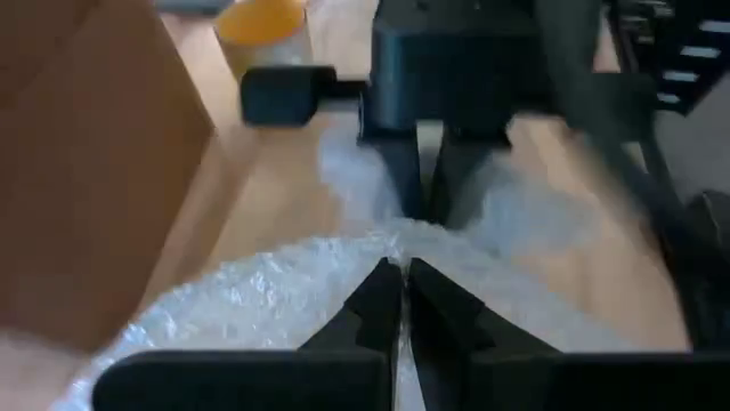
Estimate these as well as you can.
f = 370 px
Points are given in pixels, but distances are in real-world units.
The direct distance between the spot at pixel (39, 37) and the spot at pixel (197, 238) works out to 19 centimeters.
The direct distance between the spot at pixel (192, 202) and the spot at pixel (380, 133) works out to 25 centimeters.
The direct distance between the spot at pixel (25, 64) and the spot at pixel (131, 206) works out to 12 centimeters.
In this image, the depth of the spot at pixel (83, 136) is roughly 24 centimeters.
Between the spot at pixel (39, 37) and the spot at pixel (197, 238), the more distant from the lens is the spot at pixel (197, 238).
